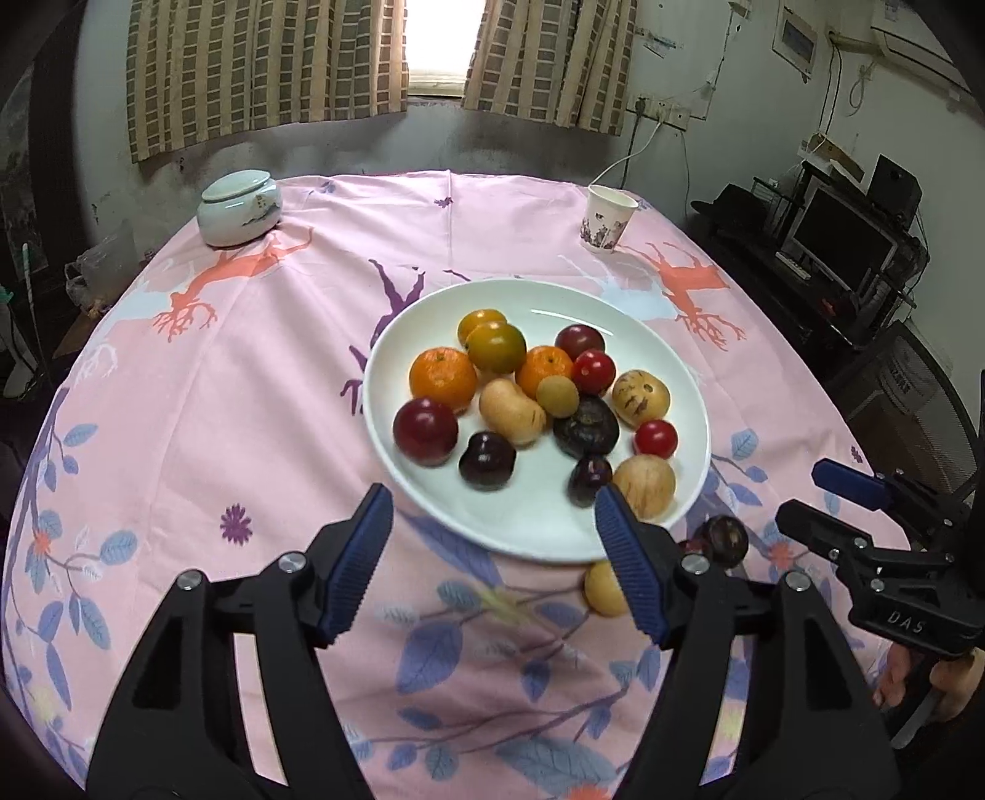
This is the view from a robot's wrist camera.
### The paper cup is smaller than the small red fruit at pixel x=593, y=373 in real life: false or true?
false

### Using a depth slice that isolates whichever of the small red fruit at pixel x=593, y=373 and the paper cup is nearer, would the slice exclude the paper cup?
yes

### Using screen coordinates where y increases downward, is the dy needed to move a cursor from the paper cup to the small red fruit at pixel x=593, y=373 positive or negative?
positive

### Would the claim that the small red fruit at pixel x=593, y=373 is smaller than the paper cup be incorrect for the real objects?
no

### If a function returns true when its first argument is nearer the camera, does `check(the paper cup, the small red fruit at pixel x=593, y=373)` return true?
no

